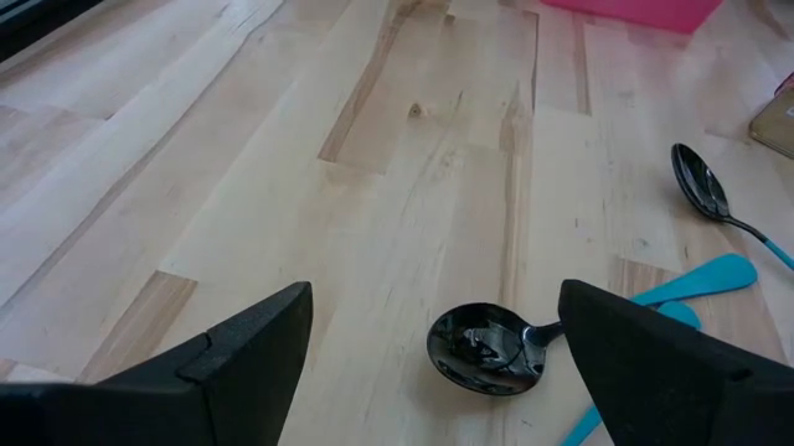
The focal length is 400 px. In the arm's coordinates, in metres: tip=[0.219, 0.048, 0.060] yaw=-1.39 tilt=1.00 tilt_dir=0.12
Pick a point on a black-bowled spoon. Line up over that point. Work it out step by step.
Black-bowled spoon: pixel (699, 183)
Where the gripper would land: (408, 380)
Error right in the picture: about 0.180 m
Error up in the picture: about 0.118 m
Picture right, in the arm's axes = (cos(yaw), sin(yaw)) = (cos(-1.39), sin(-1.39)) = (0.180, -0.984)
Picture up, in the arm's axes = (-sin(yaw), cos(yaw)) = (0.984, 0.180)
Move = error right * picture right + error up * picture up = 0.180 * (0.180, -0.984) + 0.118 * (0.984, 0.180) = (0.149, -0.156) m
New position = tip + move = (0.219, 0.048) + (0.149, -0.156) = (0.368, -0.108) m
Distance to move = sqrt(0.149^2 + (-0.156)^2) = 0.216 m
Lined up already (within 0.02 m)? 0.216 >= 0.02, so no
